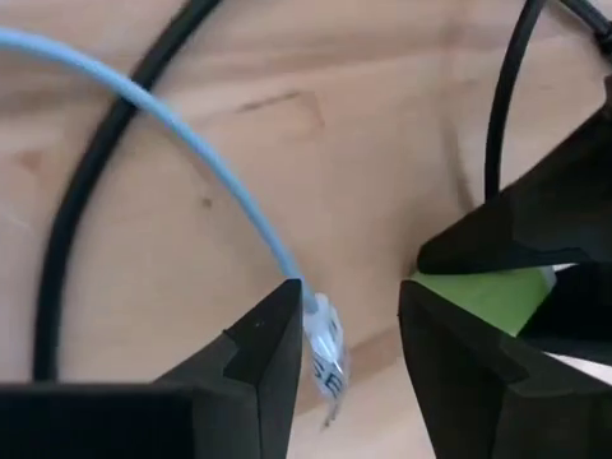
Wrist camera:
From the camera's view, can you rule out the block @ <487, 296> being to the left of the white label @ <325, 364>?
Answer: yes
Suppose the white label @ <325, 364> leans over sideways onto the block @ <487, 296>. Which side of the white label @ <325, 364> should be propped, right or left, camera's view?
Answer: right
